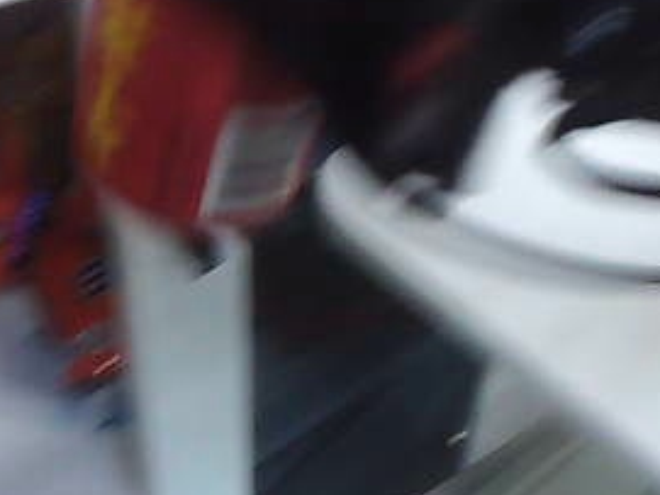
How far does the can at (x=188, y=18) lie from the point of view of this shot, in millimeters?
Close to 242 mm.
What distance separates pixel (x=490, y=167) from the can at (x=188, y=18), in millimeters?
It comes to 330 mm.
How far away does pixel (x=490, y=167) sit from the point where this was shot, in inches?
Approximately 22 in.
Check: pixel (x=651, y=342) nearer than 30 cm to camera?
No
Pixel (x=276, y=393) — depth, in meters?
Maybe 0.77 m.
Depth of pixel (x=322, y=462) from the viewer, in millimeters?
Looks like 844 mm.
